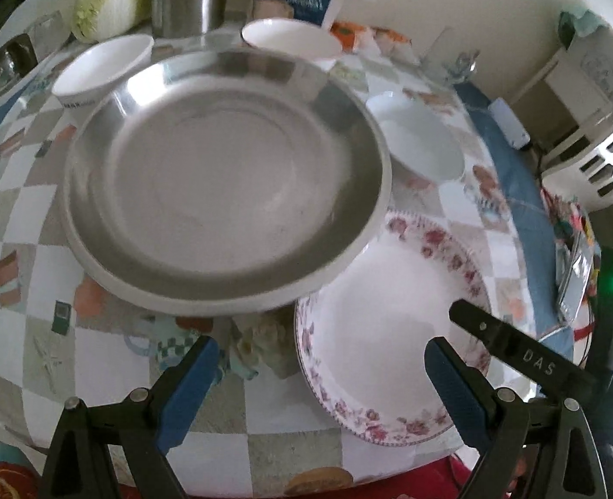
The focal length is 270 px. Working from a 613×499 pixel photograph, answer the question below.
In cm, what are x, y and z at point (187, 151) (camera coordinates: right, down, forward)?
(-9.1, -7.5, 18.0)

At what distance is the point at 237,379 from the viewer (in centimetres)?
15.6

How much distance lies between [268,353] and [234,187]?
11.6 centimetres

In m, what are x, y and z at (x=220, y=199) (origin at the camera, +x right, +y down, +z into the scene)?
(-0.059, -0.034, 0.173)

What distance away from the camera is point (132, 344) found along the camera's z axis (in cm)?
14.4

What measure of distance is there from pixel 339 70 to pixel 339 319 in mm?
333

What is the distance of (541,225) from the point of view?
33.8cm

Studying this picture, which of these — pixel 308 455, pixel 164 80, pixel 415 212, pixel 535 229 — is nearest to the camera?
pixel 308 455

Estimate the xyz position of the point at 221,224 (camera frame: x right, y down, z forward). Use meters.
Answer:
(-0.055, -0.016, 0.166)

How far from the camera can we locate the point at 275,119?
20.8cm

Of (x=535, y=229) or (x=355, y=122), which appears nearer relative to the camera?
(x=355, y=122)

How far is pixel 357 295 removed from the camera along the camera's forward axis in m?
0.196

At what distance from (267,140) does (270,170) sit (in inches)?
1.17

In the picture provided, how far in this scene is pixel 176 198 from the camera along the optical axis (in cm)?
16.5

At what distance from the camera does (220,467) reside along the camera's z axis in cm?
12.8

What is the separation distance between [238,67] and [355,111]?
0.116m

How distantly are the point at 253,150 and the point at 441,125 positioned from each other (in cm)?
20.0

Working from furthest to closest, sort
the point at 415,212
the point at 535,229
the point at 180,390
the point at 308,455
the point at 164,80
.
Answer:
the point at 535,229, the point at 415,212, the point at 164,80, the point at 308,455, the point at 180,390

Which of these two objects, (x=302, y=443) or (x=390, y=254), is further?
(x=390, y=254)

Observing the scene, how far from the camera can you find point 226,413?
145 mm

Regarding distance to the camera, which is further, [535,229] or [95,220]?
[535,229]

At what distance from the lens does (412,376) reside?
0.596ft

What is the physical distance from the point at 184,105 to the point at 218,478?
29.3 cm
